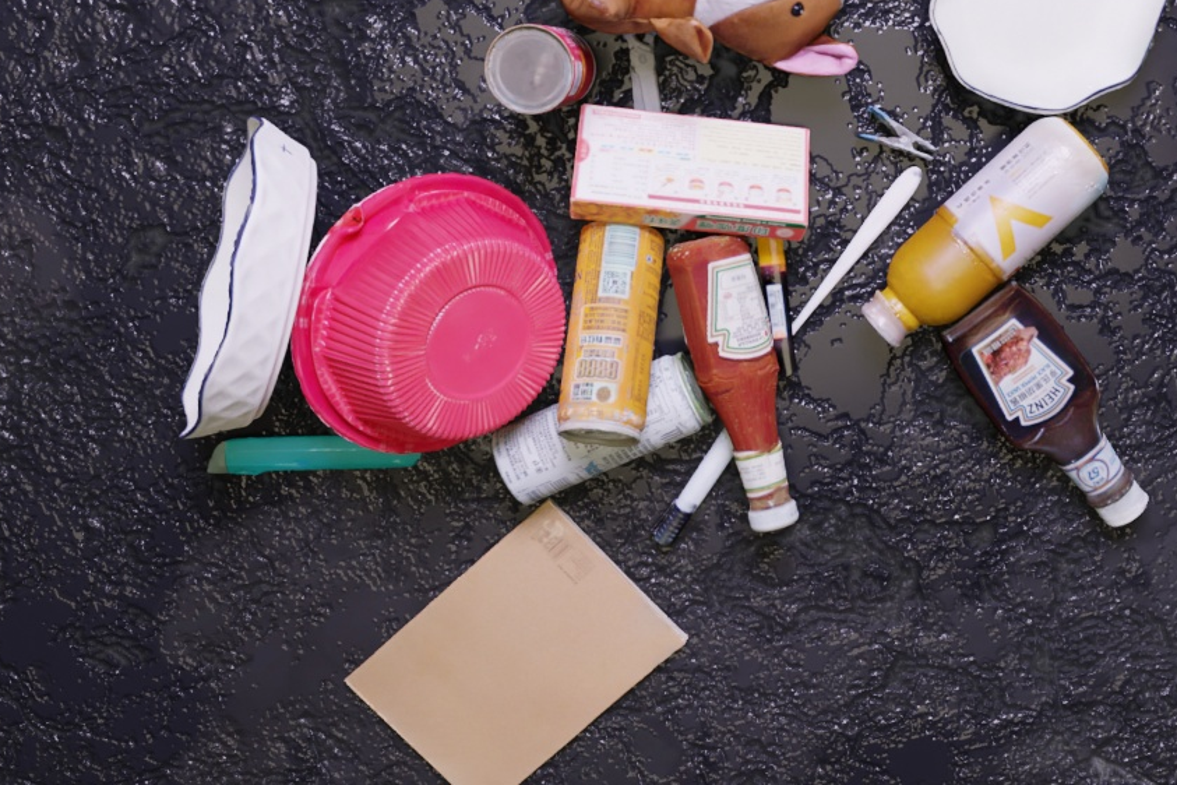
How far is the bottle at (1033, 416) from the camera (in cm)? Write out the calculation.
Opposite edges: (977, 307), (1136, 520)
Physical size ≈ 19.0 cm
Apparent size = √((1136 − 977)² + (520 − 307)²) = 266 px
Focal length ≈ 1280 px
Distance from the camera = focal length × physical size ÷ apparent size = 1280 × 19.0 ÷ 266 = 91.4 cm
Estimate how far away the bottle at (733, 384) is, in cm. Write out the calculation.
Opposite edges: (707, 236), (780, 530)
Physical size ≈ 20.9 cm
Apparent size = √((780 − 707)² + (530 − 236)²) = 303 px
Distance from the camera = focal length × physical size ÷ apparent size = 1280 × 20.9 ÷ 303 = 88.3 cm
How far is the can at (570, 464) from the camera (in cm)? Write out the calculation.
Opposite edges: (499, 475), (699, 386)
Physical size ≈ 15.3 cm
Apparent size = √((699 − 499)² + (475 − 386)²) = 219 px
Distance from the camera = focal length × physical size ÷ apparent size = 1280 × 15.3 ÷ 219 = 89.4 cm
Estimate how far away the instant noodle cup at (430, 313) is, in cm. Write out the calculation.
Opposite edges: (433, 173), (431, 451)
Physical size ≈ 18.0 cm
Apparent size = √((433 − 431)² + (451 − 173)²) = 278 px
Distance from the camera = focal length × physical size ÷ apparent size = 1280 × 18.0 ÷ 278 = 82.9 cm
